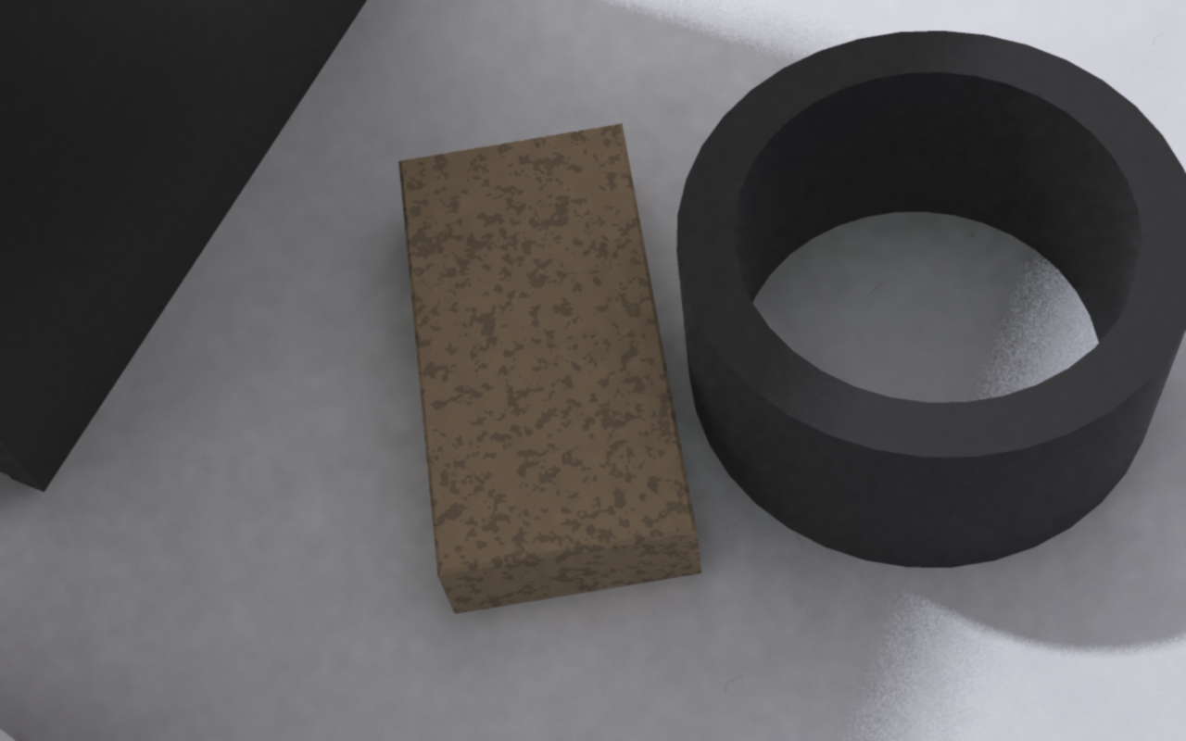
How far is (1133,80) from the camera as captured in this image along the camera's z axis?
39.4 centimetres

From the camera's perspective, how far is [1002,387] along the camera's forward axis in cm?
35.7

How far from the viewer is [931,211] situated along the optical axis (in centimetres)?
38.1

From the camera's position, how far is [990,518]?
320 mm

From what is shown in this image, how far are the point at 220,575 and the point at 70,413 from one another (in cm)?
5.1

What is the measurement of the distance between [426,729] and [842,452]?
0.324 ft

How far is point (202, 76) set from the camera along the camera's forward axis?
0.373m

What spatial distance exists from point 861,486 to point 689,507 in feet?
0.112

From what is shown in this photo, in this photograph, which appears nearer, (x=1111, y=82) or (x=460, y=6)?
(x=1111, y=82)

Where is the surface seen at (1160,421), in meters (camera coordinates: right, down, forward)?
(0.117, 0.011, 0.349)

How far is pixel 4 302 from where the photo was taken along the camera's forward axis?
33.4 centimetres

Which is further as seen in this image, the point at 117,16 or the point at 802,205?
the point at 802,205

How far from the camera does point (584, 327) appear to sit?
350mm

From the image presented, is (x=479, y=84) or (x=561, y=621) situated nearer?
(x=561, y=621)

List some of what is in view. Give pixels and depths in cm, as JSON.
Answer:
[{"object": "box", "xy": [542, 373], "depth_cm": 34.6}]

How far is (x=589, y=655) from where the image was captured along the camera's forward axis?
33.6 cm

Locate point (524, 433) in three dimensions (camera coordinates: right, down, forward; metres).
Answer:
(-0.014, 0.012, 0.339)

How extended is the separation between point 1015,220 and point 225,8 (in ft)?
0.588
